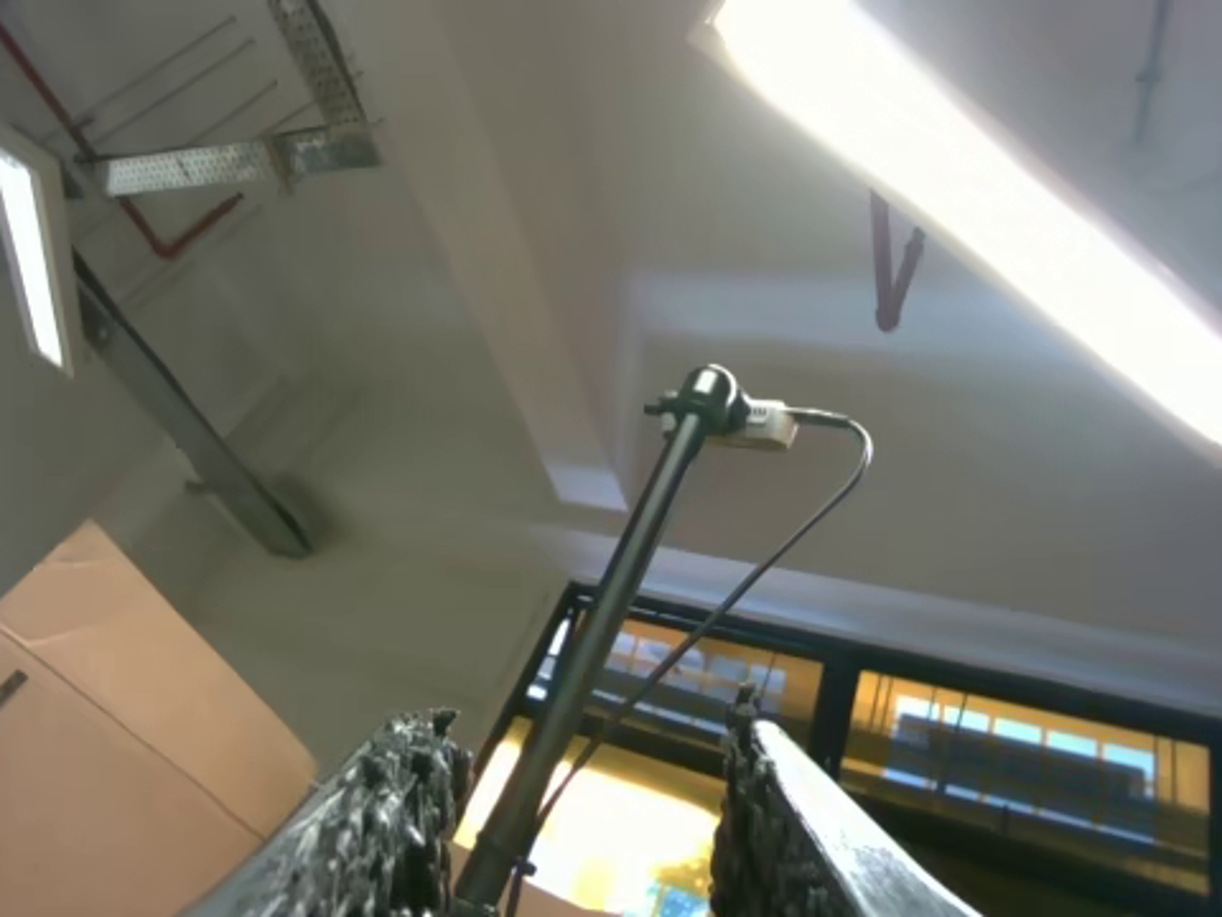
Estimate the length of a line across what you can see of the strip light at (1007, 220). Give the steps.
Real size ≈ 17.3 cm
Opposite edges: (974, 261), (1042, 178)
Size in the image = √((1042 − 974)² + (261 − 178)²) = 107 px
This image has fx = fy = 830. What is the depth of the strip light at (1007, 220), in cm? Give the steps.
Distance from the camera = focal length × real size / size in the image = 830 × 17.3 / 107 = 134.2 cm
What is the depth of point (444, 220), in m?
2.51
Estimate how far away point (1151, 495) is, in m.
2.42
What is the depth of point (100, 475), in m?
3.99
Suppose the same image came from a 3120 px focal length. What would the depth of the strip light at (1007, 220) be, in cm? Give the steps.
Distance from the camera = focal length × real size / size in the image = 3120 × 17.3 / 107 = 504.4 cm
